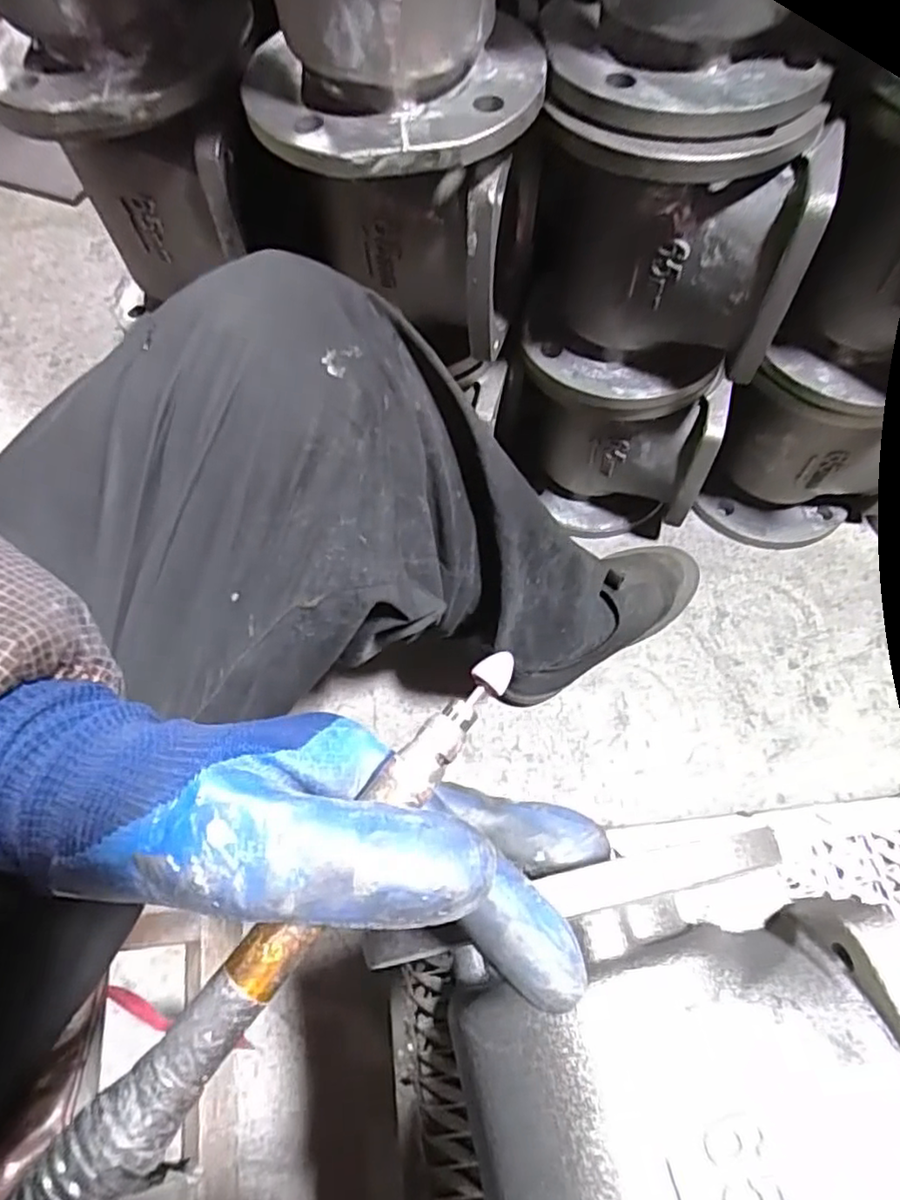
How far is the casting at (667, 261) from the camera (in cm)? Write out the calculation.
Opposite edges: (538, 211), (833, 211)
Real size ≈ 21.1 cm
Size in pixels = 833 - 538 = 295 px
Focal length ≈ 660 px
Depth = focal length × real size / size in pixels = 660 × 21.1 / 295 = 47.2 cm
